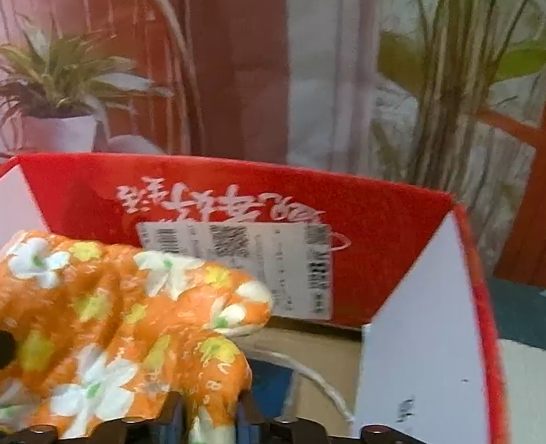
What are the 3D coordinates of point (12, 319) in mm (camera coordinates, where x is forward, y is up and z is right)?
(177, -45, -130)

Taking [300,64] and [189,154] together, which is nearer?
[300,64]

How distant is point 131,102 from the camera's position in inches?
20.04

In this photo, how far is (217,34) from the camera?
1.436ft

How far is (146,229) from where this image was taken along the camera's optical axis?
0.928ft

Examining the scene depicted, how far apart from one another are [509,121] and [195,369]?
1.389ft

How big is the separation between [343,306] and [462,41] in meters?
0.30

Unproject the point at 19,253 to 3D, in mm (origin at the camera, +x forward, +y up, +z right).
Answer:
(199, -13, -138)

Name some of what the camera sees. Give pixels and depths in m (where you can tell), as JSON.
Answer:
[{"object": "white shipping label", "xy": [238, 242], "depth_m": 0.272}, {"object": "white cord", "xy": [316, 382]}, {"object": "red cardboard box", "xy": [395, 208], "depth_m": 0.238}]

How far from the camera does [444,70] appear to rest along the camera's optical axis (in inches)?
15.59

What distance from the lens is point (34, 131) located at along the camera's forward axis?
56.5cm

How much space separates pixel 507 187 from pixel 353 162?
18.8cm

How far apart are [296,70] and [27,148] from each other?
17.28 inches

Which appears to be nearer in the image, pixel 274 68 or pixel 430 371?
pixel 430 371

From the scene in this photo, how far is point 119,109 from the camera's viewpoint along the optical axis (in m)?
0.52

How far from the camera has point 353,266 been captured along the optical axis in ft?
0.87

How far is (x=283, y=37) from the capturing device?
1.396ft

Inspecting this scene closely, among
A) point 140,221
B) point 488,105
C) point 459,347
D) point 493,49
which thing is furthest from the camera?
point 488,105
